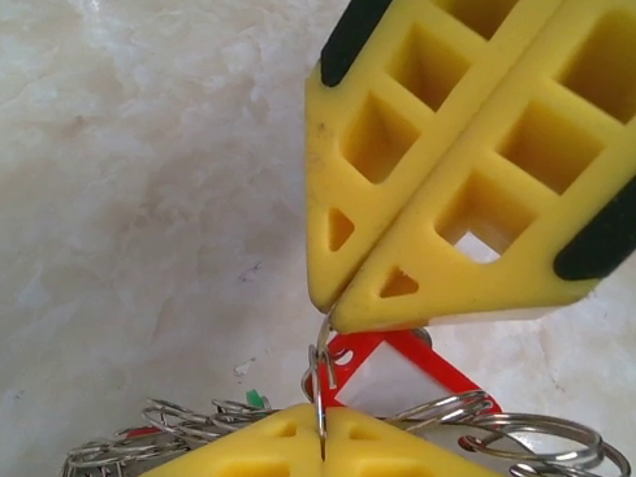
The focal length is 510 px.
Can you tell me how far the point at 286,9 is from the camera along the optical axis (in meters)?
0.44

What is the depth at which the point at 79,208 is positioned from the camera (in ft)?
0.91

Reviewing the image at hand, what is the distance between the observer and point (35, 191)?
11.05 inches

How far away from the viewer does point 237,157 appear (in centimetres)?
32.0

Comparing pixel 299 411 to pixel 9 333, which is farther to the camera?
pixel 9 333

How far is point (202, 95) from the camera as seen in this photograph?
35.3 cm

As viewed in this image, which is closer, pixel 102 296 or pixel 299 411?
pixel 299 411

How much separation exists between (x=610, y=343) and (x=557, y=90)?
0.26 metres

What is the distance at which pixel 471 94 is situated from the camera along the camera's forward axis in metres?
0.07

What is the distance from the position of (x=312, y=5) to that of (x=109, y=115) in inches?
8.64

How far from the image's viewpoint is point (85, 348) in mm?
230

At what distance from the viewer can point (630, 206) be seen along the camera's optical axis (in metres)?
0.06

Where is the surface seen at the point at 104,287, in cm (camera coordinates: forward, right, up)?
(25.1, -10.5, -2.4)

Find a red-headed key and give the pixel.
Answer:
(401, 371)

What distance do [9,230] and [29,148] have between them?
0.202 feet

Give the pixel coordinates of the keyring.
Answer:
(537, 436)

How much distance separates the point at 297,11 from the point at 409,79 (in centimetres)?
40.3

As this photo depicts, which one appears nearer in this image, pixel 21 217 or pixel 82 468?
pixel 82 468

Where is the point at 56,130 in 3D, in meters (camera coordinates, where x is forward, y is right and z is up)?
(0.312, -0.159, 0.066)
